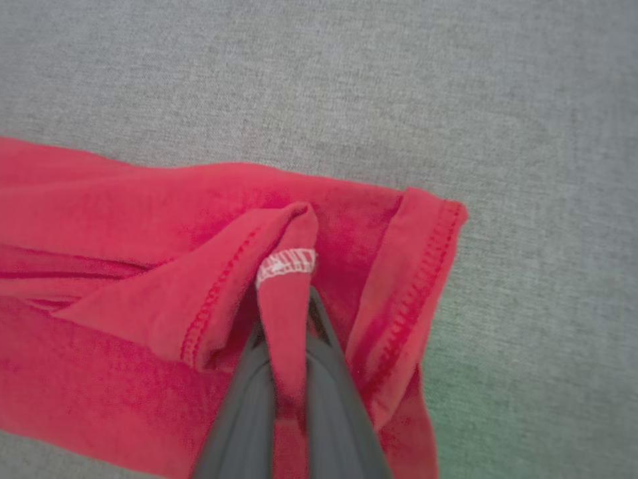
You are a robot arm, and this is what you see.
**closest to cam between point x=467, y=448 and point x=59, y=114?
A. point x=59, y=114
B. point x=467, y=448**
B

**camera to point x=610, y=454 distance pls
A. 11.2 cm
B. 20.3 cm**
A

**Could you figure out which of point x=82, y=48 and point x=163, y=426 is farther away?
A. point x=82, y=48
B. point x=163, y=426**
A

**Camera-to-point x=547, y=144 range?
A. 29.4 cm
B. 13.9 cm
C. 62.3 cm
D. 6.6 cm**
B

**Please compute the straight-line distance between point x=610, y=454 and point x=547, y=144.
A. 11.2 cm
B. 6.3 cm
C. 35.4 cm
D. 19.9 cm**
A

